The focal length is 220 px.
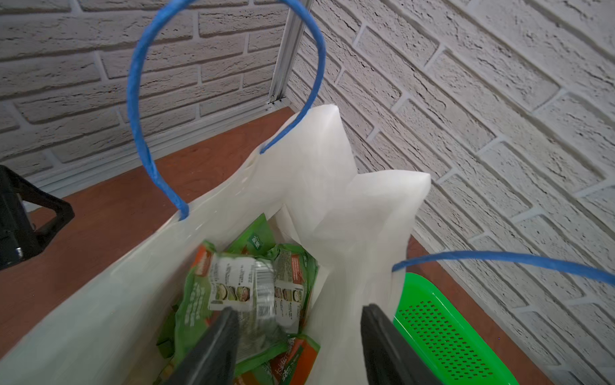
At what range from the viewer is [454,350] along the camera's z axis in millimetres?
384

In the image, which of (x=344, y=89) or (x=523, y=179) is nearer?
(x=523, y=179)

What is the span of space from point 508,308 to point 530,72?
0.46m

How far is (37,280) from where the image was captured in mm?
281

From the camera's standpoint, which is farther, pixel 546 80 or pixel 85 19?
pixel 546 80

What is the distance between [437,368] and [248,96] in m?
0.69

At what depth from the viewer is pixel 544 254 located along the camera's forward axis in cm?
43.5

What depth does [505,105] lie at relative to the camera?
368 millimetres

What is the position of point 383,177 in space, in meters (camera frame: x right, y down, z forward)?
(0.070, -0.013, 0.209)

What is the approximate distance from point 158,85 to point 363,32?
41.0 cm

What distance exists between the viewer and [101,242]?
323mm

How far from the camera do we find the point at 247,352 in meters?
0.19

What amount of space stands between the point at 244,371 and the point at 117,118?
0.46m

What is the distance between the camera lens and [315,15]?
515mm

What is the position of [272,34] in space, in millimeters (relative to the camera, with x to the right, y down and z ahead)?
(-81, -342, 520)

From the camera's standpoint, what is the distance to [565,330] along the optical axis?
0.47 m

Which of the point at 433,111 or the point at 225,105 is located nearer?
the point at 433,111

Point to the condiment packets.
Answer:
(197, 296)
